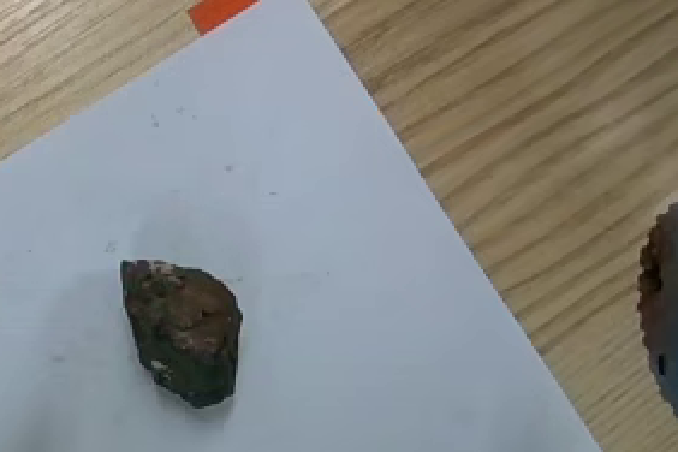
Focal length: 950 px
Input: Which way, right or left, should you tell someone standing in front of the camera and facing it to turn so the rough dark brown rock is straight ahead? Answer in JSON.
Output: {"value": "right"}
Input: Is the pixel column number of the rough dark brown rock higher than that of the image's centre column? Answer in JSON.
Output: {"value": "no"}
